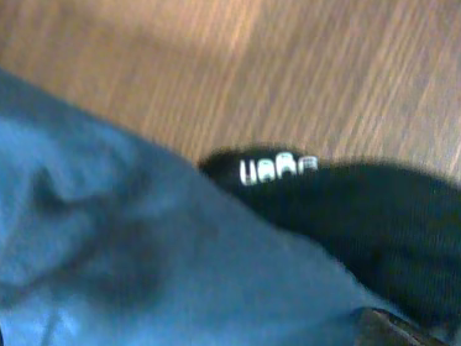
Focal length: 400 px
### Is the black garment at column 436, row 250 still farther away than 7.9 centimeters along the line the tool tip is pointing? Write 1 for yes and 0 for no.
0

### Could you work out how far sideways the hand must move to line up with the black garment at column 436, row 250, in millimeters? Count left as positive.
-86

